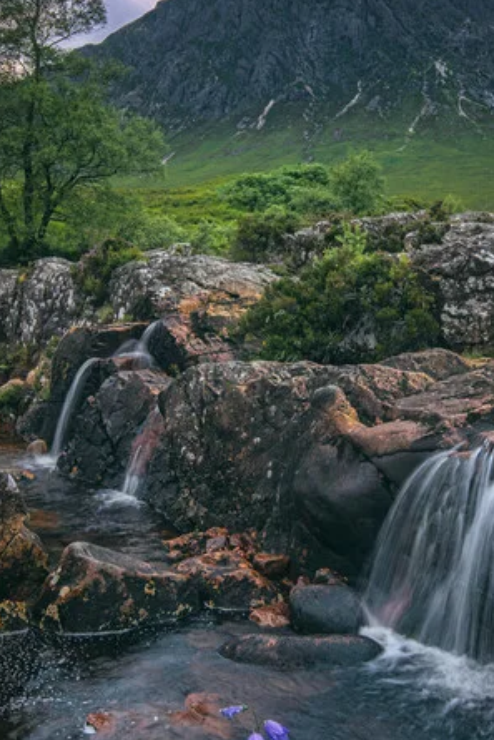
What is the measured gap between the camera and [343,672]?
9.62 metres

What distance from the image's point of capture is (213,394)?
1667 cm

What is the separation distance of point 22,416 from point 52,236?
17.4 m

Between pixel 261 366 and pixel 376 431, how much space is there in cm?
472

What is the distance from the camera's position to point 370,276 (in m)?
20.4

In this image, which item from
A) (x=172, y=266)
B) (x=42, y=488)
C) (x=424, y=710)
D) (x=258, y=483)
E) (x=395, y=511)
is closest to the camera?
(x=424, y=710)

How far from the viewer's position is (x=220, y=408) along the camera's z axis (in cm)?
1628

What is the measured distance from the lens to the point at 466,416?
42.4ft

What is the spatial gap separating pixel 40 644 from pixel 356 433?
256 inches

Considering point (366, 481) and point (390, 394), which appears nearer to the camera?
point (366, 481)

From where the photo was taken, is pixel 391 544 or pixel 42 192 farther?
pixel 42 192

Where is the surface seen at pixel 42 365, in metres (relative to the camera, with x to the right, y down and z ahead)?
(-6.93, 0.08, 25.99)

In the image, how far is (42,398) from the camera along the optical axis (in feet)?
79.2

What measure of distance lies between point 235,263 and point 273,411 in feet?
40.4

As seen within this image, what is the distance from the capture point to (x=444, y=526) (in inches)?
437

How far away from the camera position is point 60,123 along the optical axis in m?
35.1

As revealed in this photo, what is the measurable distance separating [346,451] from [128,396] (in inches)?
341

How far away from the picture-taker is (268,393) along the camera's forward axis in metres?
15.8

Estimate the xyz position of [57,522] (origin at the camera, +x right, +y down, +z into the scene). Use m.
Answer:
(-4.18, 3.44, 15.93)

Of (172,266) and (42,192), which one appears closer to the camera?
(172,266)

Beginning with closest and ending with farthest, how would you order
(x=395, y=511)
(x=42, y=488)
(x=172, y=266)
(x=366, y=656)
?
(x=366, y=656), (x=395, y=511), (x=42, y=488), (x=172, y=266)

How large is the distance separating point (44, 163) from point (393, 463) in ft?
89.8

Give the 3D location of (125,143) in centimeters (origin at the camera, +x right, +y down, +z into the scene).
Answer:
(-521, -940, 3572)
